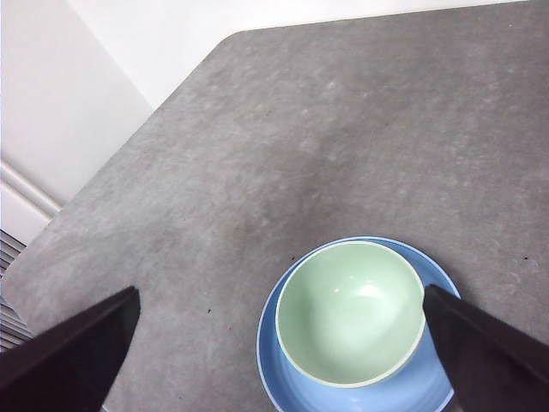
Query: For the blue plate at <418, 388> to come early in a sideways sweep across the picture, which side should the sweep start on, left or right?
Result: Right.
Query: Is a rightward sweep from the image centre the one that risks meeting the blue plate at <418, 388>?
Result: Yes.
